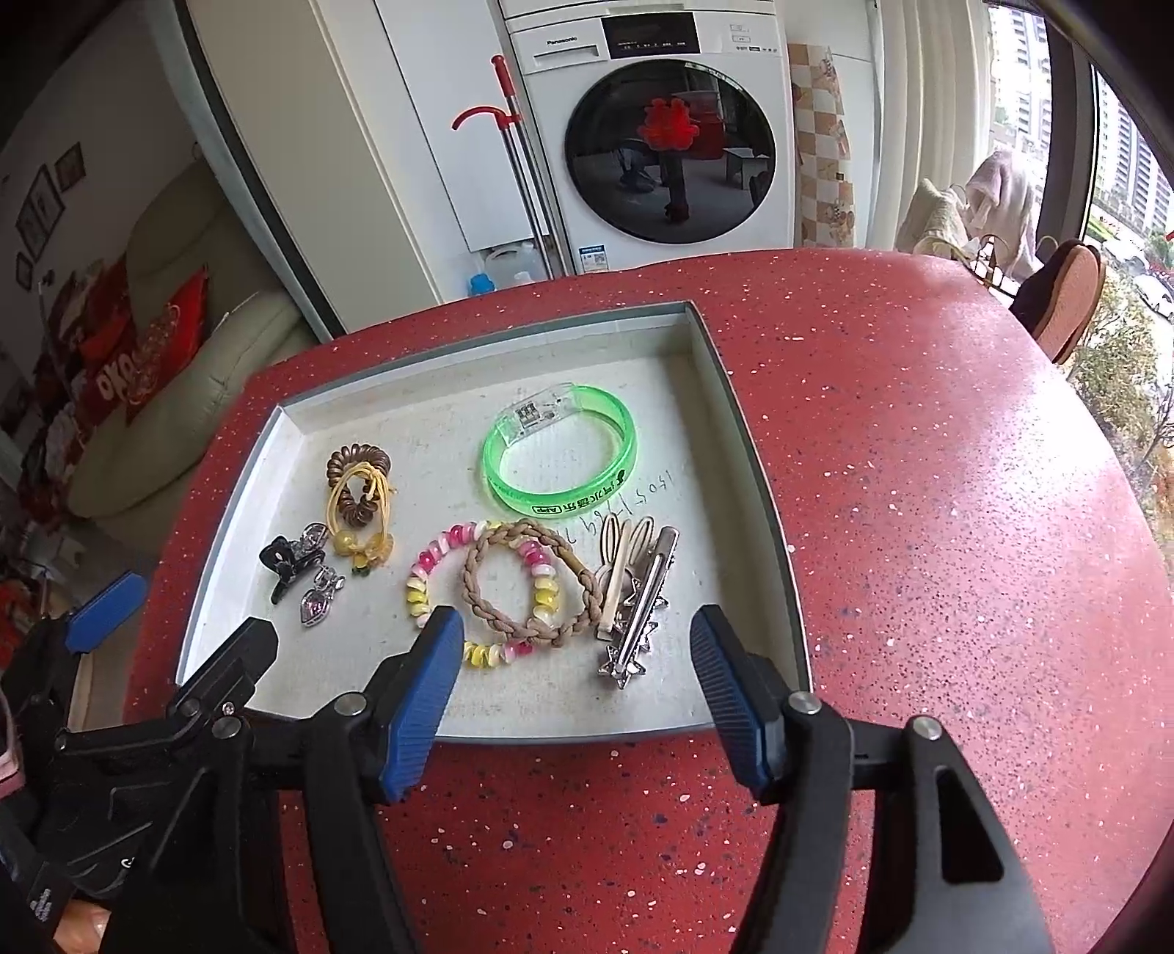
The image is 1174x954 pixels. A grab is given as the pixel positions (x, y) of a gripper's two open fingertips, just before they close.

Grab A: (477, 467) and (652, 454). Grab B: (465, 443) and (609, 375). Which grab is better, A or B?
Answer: A

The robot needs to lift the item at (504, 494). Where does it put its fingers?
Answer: [[477, 487], [646, 423]]

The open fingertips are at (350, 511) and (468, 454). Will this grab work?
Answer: No

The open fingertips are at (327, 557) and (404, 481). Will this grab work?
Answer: Yes

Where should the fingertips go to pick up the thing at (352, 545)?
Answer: [[319, 542], [412, 509]]

